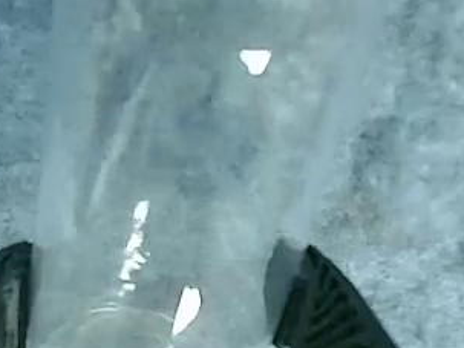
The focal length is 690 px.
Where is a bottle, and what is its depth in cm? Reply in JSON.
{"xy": [219, 8], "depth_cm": 11.2}
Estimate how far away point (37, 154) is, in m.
0.130
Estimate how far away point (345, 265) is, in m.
0.142
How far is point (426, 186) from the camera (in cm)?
13.5
